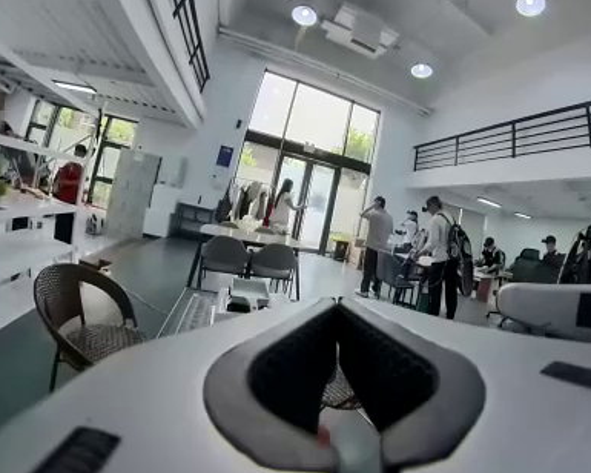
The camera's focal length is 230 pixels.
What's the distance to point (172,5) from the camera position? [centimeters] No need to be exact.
196 cm
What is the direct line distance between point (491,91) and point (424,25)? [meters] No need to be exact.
2.21 m
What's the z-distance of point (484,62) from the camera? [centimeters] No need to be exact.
331 cm
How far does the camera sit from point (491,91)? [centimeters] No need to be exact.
331 cm
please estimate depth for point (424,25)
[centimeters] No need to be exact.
331 cm
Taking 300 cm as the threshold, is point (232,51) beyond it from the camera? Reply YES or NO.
YES
